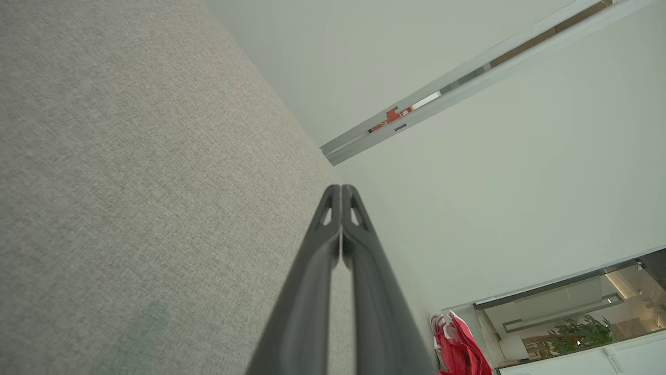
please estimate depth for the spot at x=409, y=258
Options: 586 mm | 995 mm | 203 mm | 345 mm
995 mm
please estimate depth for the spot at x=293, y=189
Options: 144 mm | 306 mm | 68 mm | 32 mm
306 mm
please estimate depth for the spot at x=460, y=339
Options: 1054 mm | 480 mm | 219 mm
480 mm
